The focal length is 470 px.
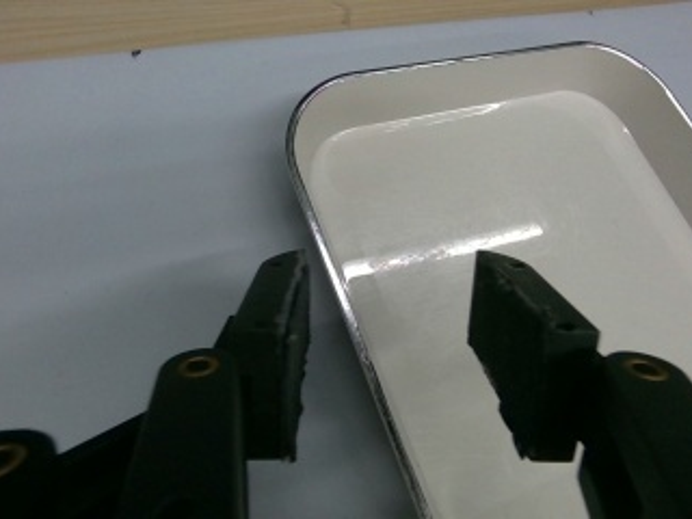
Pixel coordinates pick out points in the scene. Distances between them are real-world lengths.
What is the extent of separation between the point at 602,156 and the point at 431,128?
0.243 feet

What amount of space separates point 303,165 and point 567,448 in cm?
11.5

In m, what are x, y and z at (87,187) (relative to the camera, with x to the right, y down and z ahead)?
(-0.077, -0.022, 0.140)

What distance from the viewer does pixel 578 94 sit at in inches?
7.88

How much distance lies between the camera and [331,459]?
12.7 cm

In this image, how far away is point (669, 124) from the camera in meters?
0.185

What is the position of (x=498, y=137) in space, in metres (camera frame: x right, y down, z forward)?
(0.059, -0.047, 0.181)

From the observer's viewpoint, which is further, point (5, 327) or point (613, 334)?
point (613, 334)

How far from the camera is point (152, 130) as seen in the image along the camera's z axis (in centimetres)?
15.2

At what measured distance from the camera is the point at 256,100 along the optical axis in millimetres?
164

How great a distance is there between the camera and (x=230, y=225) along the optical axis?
0.145m

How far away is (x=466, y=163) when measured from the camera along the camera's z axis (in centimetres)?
17.4

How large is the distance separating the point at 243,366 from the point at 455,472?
3.45 inches

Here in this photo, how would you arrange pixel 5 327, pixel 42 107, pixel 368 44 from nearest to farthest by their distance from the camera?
pixel 5 327
pixel 42 107
pixel 368 44

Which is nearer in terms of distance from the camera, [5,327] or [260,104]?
[5,327]

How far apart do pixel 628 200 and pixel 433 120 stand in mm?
84

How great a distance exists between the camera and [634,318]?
0.164 meters

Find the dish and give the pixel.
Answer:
[541, 269]
